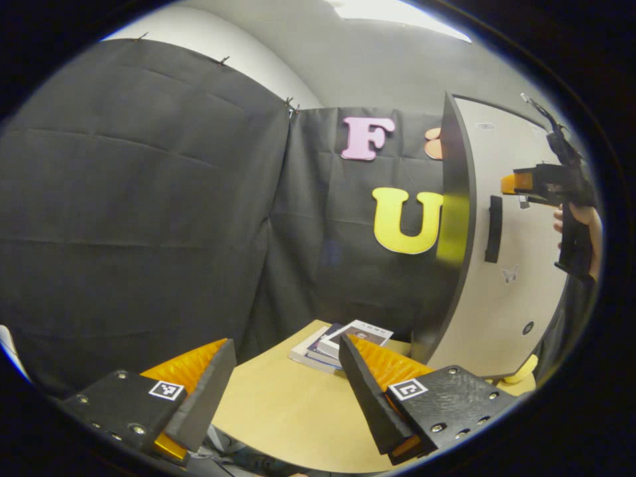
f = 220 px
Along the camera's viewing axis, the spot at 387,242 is 908 millimetres out.
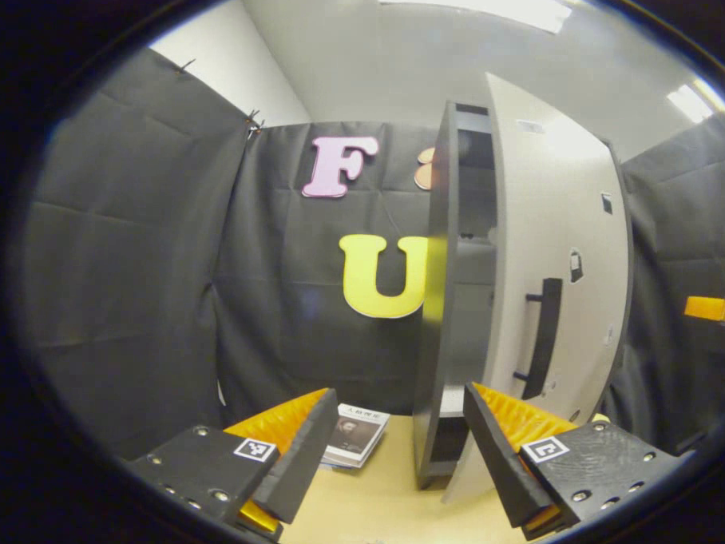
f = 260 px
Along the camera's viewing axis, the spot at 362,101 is 2098 millimetres out.
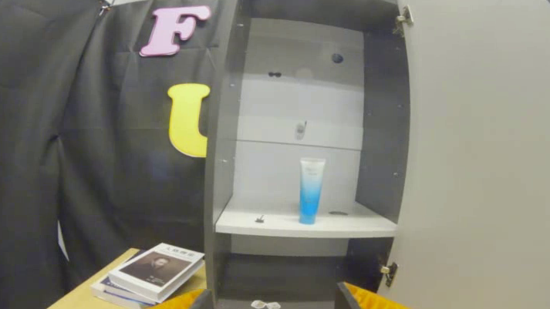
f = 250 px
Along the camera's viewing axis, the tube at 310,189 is 443 millimetres out.
